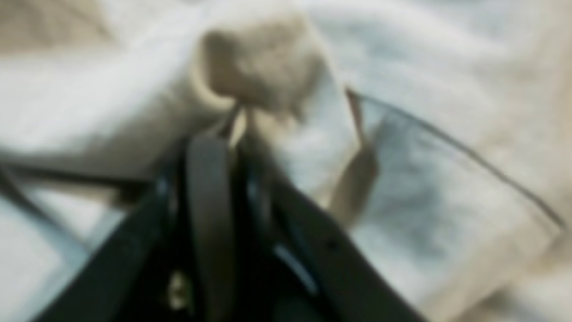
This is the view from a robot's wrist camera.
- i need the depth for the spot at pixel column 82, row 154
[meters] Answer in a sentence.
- The spot at pixel column 82, row 154 is at a depth of 0.114 meters.
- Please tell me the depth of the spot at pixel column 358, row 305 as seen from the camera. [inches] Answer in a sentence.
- From the viewpoint of this photo, the spot at pixel column 358, row 305 is 2.7 inches away.
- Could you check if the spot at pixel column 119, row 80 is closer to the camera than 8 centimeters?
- No.
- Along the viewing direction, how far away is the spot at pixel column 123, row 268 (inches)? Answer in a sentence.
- From the lens, the spot at pixel column 123, row 268 is about 2.9 inches away.
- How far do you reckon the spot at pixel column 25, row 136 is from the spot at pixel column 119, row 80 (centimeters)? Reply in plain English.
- Straight-line distance, the spot at pixel column 25, row 136 to the spot at pixel column 119, row 80: 2.8 centimeters.
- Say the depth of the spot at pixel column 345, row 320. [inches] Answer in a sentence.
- The distance between the lens and the spot at pixel column 345, row 320 is 2.6 inches.
